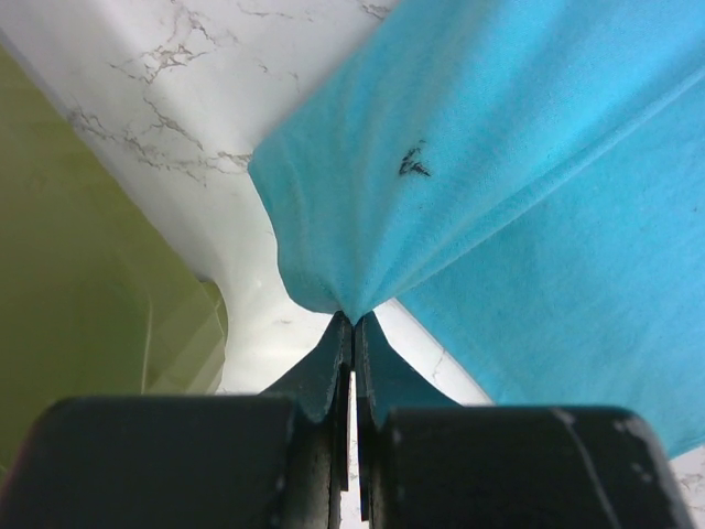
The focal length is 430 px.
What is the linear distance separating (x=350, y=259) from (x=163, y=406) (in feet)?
0.37

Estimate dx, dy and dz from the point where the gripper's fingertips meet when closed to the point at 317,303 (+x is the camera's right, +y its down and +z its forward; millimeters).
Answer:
(-13, -5, 10)

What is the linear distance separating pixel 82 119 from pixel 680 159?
306 mm

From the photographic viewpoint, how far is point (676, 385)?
0.25 m

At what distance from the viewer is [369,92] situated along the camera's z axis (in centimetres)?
18.1

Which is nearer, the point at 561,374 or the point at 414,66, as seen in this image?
the point at 414,66

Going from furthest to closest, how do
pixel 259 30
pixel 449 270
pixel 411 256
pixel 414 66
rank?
pixel 449 270 → pixel 259 30 → pixel 414 66 → pixel 411 256

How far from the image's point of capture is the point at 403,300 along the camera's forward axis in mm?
246

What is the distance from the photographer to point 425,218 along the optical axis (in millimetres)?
148

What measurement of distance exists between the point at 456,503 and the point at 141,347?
0.554 ft

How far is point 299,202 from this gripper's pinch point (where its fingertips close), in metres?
0.06

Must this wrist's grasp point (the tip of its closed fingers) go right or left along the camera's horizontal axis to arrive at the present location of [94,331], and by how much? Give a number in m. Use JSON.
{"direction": "left", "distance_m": 0.094}

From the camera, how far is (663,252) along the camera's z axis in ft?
0.73

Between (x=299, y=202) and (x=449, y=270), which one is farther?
(x=449, y=270)

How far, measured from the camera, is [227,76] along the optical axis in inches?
8.44

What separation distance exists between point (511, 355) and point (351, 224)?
0.496 ft

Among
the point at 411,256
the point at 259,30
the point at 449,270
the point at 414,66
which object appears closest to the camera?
the point at 411,256

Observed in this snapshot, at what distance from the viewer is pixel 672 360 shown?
245 millimetres

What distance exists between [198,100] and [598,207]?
0.693 ft

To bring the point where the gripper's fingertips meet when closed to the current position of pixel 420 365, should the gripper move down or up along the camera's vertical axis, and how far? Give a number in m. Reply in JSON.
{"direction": "down", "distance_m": 0.042}

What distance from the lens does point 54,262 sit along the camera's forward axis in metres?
0.15

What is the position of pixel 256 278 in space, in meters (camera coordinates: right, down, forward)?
(-0.060, 0.007, 0.252)

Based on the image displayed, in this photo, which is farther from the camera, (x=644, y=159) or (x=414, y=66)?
(x=644, y=159)

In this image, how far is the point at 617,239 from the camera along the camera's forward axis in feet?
0.73

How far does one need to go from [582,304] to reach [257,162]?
19.0cm

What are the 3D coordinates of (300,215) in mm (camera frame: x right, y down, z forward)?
(-24, -21, 174)

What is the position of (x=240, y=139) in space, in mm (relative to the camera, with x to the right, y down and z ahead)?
(-62, -66, 225)
